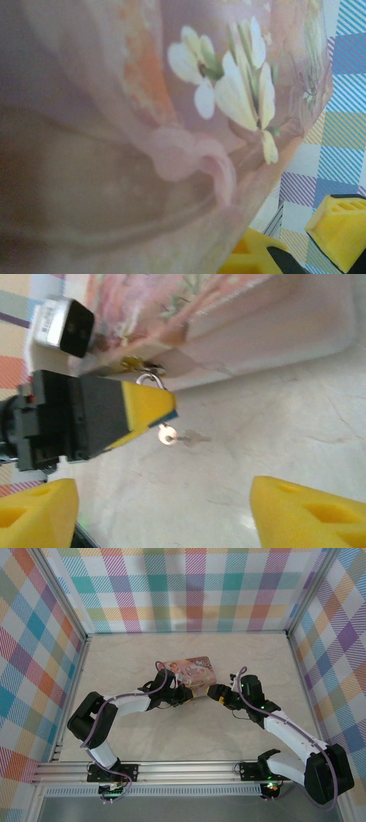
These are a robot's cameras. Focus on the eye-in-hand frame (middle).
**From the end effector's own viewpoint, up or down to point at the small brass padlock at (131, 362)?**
up

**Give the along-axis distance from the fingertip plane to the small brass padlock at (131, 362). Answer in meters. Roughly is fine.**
about 0.11 m

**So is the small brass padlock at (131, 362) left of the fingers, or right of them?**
left

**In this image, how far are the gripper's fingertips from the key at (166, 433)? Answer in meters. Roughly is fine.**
about 0.10 m

